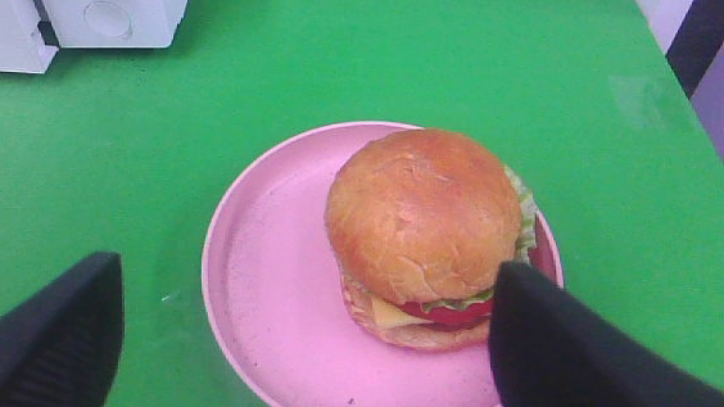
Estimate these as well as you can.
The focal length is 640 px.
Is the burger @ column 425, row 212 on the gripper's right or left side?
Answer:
Right, as far as I can tell.
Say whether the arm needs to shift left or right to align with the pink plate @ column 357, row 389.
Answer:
From what I can see, right.
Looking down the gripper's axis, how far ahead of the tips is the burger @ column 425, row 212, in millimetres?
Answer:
Approximately 172 millimetres.
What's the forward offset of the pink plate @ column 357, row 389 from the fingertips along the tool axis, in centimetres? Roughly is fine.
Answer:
Approximately 17 centimetres.
